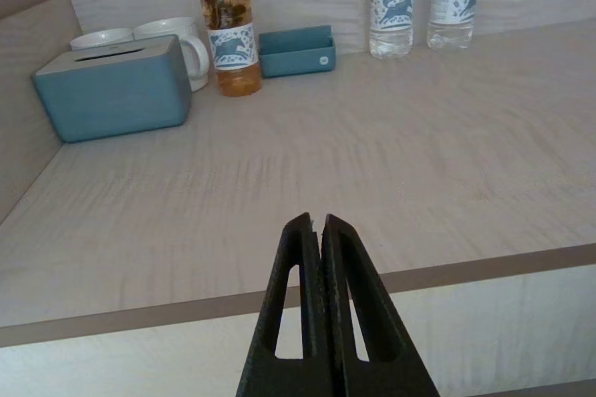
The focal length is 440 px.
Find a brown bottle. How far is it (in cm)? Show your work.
Pixel: (237, 24)
Edges: (212, 49), (255, 43)
Apparent size = √((255 - 212)² + (49 - 43)²) = 43 px
Actual size ≈ 5.8 cm
Depth = focal length · actual size / apparent size = 440 · 5.8 / 43 = 59.3 cm
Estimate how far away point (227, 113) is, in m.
0.561
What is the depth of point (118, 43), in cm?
56.9
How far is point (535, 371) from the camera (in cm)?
33.9
